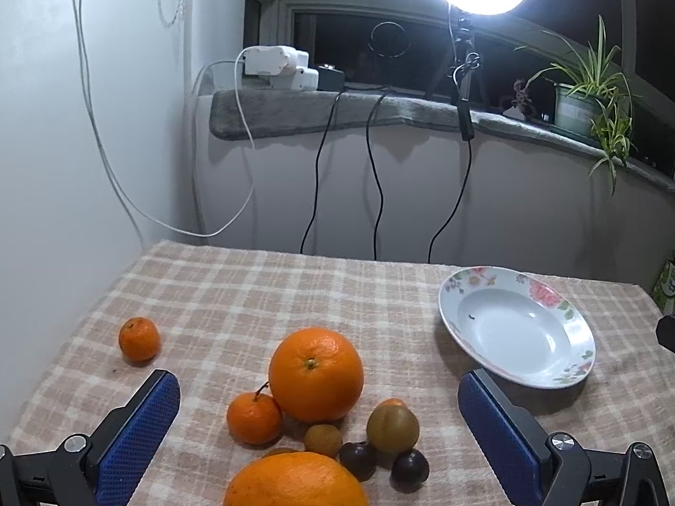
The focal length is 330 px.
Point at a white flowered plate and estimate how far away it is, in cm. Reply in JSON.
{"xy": [510, 322], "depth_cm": 31.1}
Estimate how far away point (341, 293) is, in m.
0.35
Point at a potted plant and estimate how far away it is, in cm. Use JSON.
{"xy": [582, 108], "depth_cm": 44.9}
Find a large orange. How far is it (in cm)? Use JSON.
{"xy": [315, 368], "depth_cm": 18.8}
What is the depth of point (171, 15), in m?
0.35
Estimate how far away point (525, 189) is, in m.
0.51
